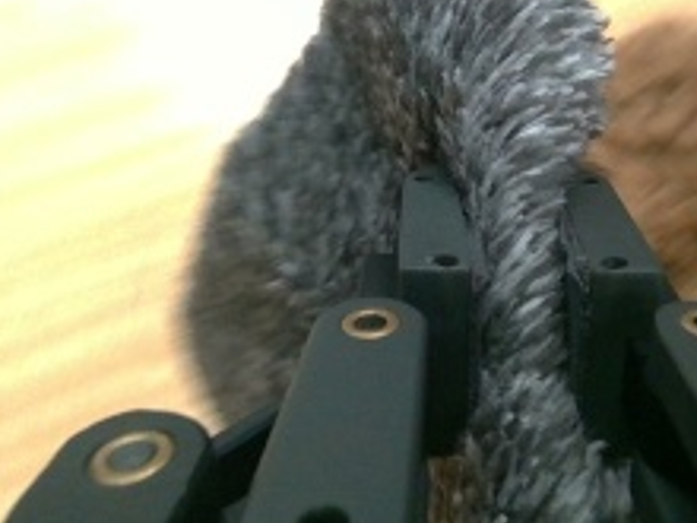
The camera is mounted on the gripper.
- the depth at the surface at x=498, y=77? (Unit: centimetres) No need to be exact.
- The depth is 10 centimetres.
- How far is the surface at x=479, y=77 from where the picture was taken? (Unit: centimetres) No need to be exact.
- I'd estimate 10 centimetres.
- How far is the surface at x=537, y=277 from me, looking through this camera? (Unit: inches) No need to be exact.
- It's about 4 inches away.
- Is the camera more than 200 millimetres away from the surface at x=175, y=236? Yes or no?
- Yes
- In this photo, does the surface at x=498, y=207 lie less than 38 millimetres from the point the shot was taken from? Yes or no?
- No
